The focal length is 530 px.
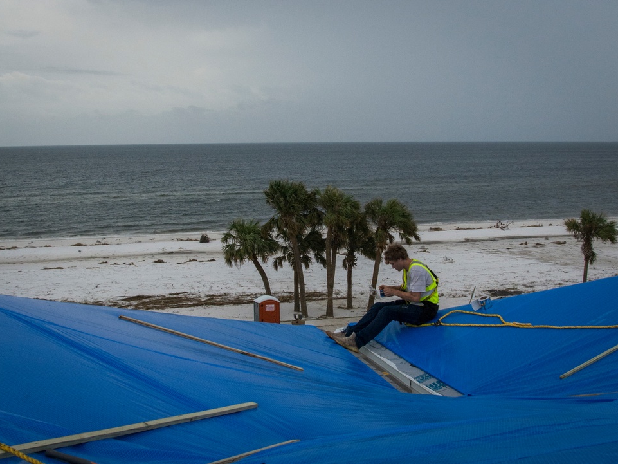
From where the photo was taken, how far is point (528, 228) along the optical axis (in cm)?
4352

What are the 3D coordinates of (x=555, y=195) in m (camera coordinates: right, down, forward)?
(34.94, -5.19, 74.78)

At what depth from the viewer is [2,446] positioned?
346 centimetres

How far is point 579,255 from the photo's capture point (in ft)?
99.5

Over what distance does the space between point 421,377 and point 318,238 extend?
11.5 metres

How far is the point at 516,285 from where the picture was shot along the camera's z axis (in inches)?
879

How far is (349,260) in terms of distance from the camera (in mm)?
19012

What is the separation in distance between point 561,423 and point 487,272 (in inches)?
895

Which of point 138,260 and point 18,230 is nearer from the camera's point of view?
point 138,260

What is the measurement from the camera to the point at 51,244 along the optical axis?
38.9 m

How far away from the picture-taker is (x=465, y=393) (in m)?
6.28

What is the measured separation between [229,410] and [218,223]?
47.5 m

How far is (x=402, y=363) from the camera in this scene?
24.0 ft

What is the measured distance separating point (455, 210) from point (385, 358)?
5687 centimetres

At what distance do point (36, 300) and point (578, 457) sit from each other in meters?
6.19

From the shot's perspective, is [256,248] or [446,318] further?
[256,248]

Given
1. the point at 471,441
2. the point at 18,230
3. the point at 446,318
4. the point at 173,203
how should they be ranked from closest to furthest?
the point at 471,441, the point at 446,318, the point at 18,230, the point at 173,203

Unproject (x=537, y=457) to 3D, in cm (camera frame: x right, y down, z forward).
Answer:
(144, 142, 333)

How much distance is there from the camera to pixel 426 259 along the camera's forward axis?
29241 millimetres

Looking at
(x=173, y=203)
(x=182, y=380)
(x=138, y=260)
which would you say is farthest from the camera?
(x=173, y=203)

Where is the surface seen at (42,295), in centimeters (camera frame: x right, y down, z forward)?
(-1094, 259, 2154)

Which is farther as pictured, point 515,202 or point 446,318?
point 515,202

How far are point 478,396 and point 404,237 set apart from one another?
13015mm
